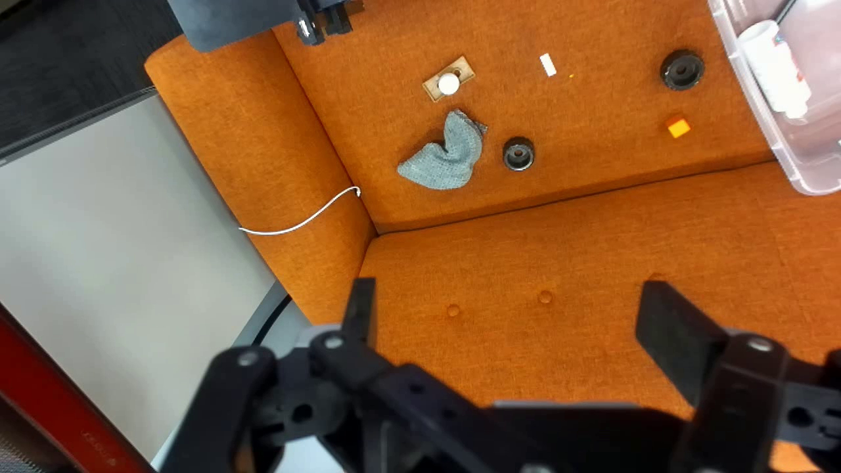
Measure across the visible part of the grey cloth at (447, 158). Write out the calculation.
Physical size ≈ 16.5 cm
Endpoints: (421, 185), (481, 124)
Size in pixels = √((481 - 421)² + (185 - 124)²) = 86 px
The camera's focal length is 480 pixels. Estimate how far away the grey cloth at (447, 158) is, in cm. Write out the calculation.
Depth = focal length · physical size / size in pixels = 480 · 16.5 / 86 = 92.1 cm
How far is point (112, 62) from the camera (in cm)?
172.7
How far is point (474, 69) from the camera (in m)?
0.885
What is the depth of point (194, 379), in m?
0.905
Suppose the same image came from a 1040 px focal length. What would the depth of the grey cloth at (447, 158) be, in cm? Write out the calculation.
Depth = focal length · physical size / size in pixels = 1040 · 16.5 / 86 = 199.5 cm
